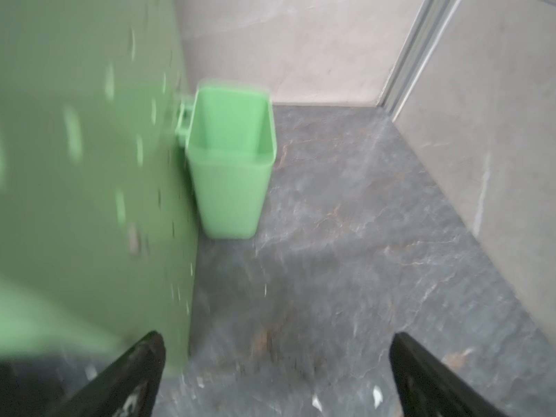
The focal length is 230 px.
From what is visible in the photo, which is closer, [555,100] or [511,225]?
[555,100]

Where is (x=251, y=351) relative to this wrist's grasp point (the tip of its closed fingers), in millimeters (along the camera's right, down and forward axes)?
(-22, 54, 89)

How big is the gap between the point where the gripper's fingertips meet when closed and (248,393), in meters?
0.107

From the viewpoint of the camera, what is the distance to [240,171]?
16.9cm

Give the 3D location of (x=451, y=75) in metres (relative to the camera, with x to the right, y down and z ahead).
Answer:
(0.269, -0.191, 0.357)

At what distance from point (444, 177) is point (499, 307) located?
0.207 meters

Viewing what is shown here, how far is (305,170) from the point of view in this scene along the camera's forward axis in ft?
1.014

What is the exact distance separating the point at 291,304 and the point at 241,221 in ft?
0.271

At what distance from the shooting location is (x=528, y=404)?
0.614 ft

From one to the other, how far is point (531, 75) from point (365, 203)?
233 mm

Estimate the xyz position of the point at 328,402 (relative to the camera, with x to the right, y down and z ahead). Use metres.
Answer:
(0.038, 0.134, 0.172)

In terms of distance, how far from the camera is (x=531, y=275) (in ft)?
0.887

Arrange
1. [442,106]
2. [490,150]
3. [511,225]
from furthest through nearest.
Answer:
1. [442,106]
2. [490,150]
3. [511,225]

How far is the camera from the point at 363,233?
26.2 centimetres

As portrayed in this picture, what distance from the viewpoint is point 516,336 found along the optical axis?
8.56 inches

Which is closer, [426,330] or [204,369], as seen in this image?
[204,369]

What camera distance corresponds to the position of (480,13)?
31.2 cm

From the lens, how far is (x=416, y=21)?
37.5 cm

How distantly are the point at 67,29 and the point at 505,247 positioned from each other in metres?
0.432

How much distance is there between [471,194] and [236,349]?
37.3 cm

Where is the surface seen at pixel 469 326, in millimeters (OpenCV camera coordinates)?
(181, 104, 217)

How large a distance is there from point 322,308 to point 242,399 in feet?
0.293

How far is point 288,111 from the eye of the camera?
1.259ft

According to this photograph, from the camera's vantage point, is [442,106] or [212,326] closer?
[212,326]

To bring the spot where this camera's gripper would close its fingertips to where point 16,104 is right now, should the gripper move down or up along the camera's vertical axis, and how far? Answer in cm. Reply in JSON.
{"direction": "up", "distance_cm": 7.1}

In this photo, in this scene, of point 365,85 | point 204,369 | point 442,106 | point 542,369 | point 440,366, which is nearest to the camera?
point 440,366

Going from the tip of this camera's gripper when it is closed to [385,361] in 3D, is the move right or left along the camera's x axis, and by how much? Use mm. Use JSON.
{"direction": "right", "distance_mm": 87}
